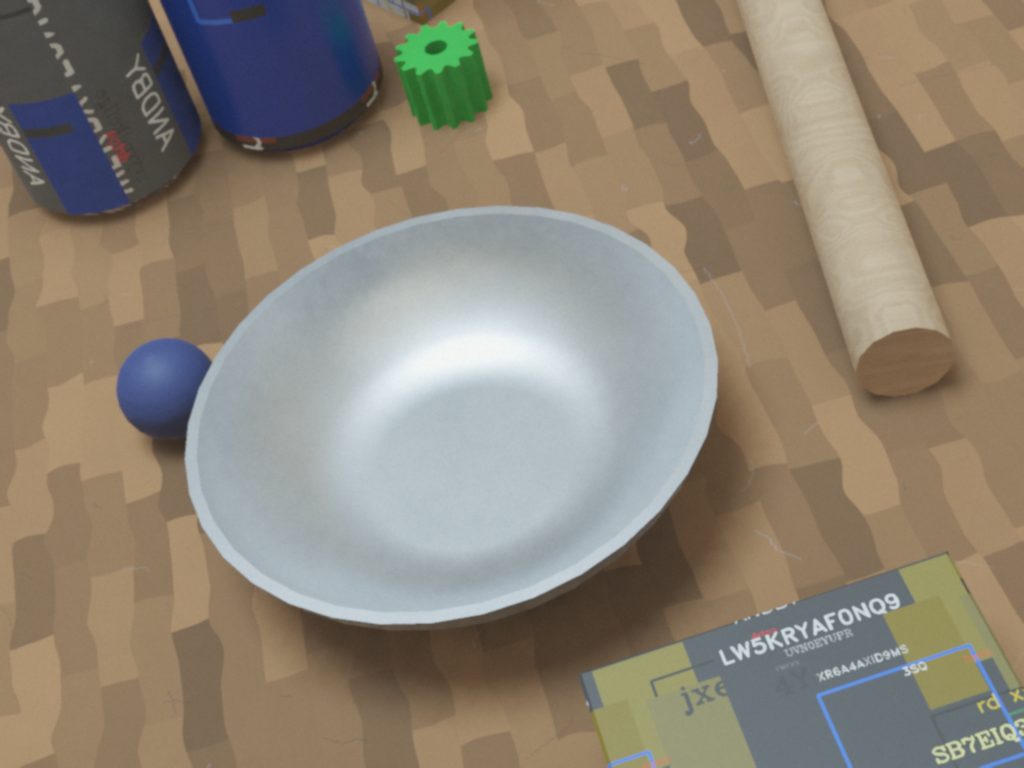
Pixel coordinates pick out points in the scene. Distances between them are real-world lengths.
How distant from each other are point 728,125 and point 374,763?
0.752 feet

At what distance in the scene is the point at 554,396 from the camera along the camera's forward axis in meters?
0.427

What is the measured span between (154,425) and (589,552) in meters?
0.131

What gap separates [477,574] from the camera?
394 millimetres

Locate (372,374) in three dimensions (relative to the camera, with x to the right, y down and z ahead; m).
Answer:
(-0.038, -0.003, 0.441)

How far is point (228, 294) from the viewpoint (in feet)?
1.599

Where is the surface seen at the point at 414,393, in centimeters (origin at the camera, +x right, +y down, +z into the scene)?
(-2.7, 0.3, 43.9)

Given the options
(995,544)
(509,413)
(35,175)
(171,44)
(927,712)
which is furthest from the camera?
(171,44)

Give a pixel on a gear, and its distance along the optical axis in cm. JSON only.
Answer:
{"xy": [443, 75], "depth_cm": 50.3}

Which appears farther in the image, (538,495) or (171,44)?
(171,44)

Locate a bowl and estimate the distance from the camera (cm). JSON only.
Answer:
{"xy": [452, 418], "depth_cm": 43.0}

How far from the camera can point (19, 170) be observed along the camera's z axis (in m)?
0.516

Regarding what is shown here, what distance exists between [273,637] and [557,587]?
3.37 inches

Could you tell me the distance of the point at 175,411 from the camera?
0.433 metres

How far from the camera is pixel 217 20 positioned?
1.585 ft

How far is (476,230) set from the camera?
0.440 meters

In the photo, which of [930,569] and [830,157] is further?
[830,157]

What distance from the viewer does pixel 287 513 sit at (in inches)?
16.12
